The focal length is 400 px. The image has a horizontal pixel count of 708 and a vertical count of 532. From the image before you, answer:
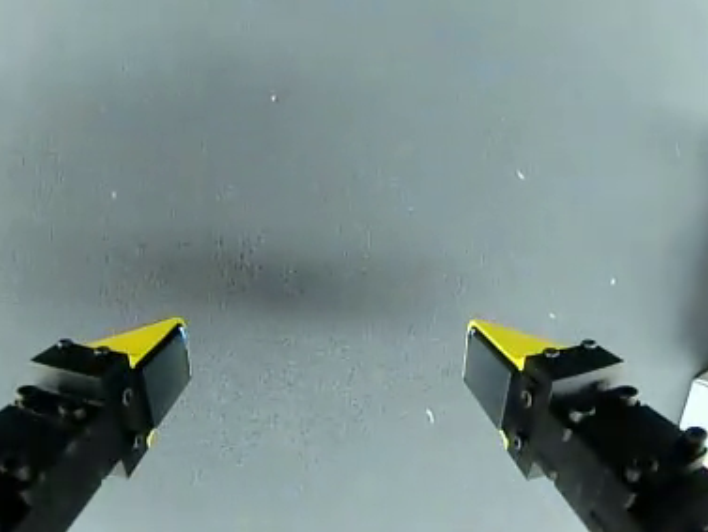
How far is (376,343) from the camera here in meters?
0.166

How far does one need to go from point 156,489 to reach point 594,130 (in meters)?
0.288

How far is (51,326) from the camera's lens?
0.148 m

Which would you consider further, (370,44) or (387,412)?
(387,412)

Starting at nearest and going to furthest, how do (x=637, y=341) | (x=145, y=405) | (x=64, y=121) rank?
(x=145, y=405)
(x=64, y=121)
(x=637, y=341)

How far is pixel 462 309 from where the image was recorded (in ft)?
0.550

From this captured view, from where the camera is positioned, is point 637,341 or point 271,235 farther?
point 637,341

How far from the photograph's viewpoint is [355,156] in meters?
0.152

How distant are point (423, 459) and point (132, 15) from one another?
0.249 meters

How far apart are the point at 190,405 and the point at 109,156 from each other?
0.114 metres

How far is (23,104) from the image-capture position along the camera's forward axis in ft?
0.422

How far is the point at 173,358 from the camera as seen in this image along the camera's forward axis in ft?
0.310

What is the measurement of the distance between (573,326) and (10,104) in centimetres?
30.0

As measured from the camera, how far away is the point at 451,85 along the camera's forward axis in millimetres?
151

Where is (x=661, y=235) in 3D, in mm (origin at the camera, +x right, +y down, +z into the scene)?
(176, -6, 177)

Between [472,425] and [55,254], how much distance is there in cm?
21.0

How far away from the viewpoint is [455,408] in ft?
0.577

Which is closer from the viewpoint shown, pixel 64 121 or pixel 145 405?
pixel 145 405

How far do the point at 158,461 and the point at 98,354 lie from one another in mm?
129

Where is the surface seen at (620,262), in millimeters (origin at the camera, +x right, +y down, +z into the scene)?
(139, 5, 175)

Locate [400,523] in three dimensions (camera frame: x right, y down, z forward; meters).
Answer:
(0.027, 0.146, 0.187)

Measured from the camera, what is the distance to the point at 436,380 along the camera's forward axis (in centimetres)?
17.2

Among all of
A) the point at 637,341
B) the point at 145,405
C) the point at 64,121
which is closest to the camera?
the point at 145,405
